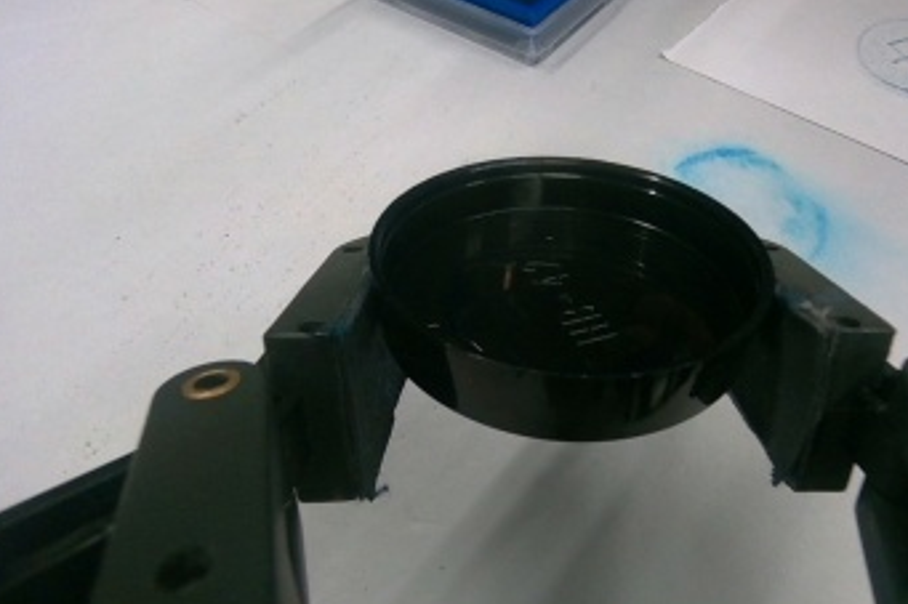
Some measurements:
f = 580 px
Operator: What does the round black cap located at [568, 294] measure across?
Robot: 5.8 cm
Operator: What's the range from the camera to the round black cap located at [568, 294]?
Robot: 10.0 cm
